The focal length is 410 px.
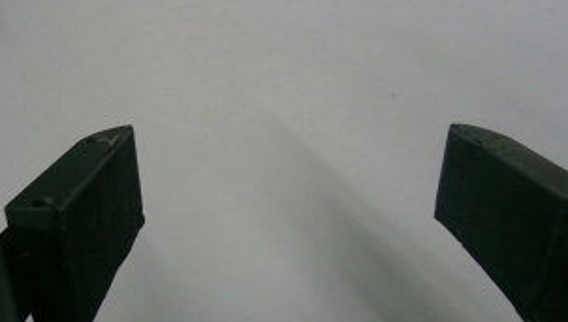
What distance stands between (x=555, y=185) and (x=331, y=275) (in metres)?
0.082

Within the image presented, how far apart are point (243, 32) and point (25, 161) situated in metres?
0.127

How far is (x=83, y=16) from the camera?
243 millimetres

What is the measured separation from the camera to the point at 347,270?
0.142 metres

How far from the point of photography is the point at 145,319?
0.147 meters

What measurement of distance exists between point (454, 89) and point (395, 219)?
0.061 meters

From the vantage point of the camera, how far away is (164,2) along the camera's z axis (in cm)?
23.3

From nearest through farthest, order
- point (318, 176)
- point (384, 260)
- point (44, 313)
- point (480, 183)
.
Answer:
point (44, 313), point (480, 183), point (384, 260), point (318, 176)

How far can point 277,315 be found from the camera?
0.139 meters

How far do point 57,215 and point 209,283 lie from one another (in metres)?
0.092

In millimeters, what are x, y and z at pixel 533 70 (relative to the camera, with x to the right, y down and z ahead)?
(99, -36, 167)

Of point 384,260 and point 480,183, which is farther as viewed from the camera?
point 384,260

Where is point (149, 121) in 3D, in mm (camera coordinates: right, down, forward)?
(-65, -19, 192)

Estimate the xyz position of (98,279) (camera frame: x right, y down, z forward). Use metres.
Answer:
(-0.037, 0.023, 0.078)

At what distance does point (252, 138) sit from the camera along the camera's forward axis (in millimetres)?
176

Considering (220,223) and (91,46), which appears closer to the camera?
(220,223)

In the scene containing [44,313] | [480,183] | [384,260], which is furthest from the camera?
[384,260]

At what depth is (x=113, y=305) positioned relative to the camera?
15.1 cm

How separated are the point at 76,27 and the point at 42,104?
57 mm

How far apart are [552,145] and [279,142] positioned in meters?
0.100

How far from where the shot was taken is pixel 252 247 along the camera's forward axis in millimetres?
153

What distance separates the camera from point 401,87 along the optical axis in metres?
0.175

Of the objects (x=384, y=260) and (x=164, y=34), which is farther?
(x=164, y=34)
